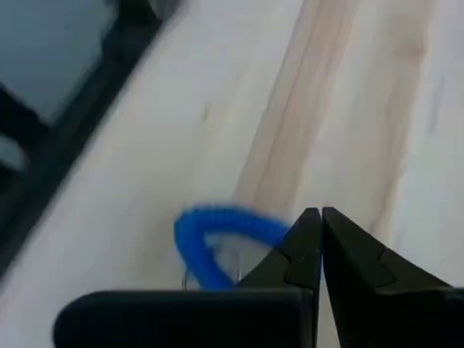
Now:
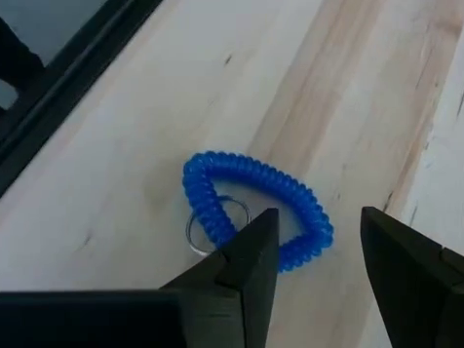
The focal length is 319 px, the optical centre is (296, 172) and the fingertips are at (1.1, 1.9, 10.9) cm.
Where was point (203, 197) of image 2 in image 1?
[194, 251]
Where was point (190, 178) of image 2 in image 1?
[181, 234]
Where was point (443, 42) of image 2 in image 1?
[407, 66]
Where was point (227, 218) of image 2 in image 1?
[218, 268]
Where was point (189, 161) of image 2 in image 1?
[178, 219]
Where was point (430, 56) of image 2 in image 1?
[397, 81]
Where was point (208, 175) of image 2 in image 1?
[197, 229]
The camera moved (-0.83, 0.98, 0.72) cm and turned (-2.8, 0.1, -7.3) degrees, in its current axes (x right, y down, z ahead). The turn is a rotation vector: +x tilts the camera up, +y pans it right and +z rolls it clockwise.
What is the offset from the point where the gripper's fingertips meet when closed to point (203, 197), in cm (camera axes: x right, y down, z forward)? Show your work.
Same point in image 1: (194, 251)
Lens distortion: small
With the camera's turn undone = (194, 251) rotated by (2.8, -0.1, 7.3) degrees = (186, 221)
Parallax in y = 221 - 197 = 24 px
Pixels from centre = 221 - 172 = 49 px
Depth = (focal length * move down - pixels from centre * move ahead) / parallax = (319 * 0.98 - 49 * 0.72) / 24 = (312.62 - 35.28) / 24 = 277.34 / 24 = 11.6 cm
Right of the camera = (x - centre x) * depth / focal length = (203 - 296) * 11.6 / 319 = -3.4 cm
Down from the camera = (y - centre y) * depth / focal length = (197 - 172) * 11.6 / 319 = 0.9 cm
Offset = (right, down, depth) - fingertips = (-3.4, 0.9, 11.6) - (1.1, 1.9, 10.9) = (-4.5, -1.0, 0.7) cm
Between the fingers? maybe
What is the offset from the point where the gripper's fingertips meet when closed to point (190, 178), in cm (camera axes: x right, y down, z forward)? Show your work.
Same point in image 1: (181, 234)
Lens distortion: small
With the camera's turn undone = (181, 234) rotated by (2.8, -0.1, 7.3) degrees = (175, 203)
Parallax in y = 203 - 178 = 25 px
Pixels from centre = 203 - 172 = 31 px
Depth = (focal length * move down - pixels from centre * move ahead) / parallax = (319 * 0.98 - 31 * 0.72) / 25 = (312.62 - 22.32) / 25 = 290.3 / 25 = 11.6 cm
Right of the camera = (x - centre x) * depth / focal length = (190 - 296) * 11.6 / 319 = -3.9 cm
Down from the camera = (y - centre y) * depth / focal length = (178 - 172) * 11.6 / 319 = 0.2 cm
Offset = (right, down, depth) - fingertips = (-3.9, 0.2, 11.6) - (1.1, 1.9, 10.9) = (-5.0, -1.7, 0.7) cm
Between the fingers? maybe
